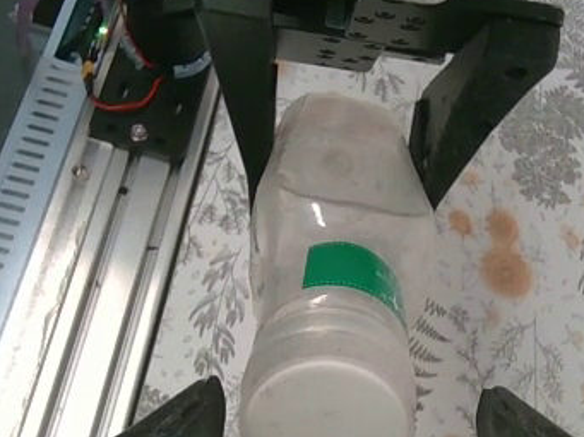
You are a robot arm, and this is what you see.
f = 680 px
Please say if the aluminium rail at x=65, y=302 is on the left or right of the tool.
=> left
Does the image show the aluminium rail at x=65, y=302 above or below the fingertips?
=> above
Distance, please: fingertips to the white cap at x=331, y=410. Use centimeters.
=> 0.6 cm
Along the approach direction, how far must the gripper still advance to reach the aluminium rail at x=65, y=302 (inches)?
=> 8.3 in
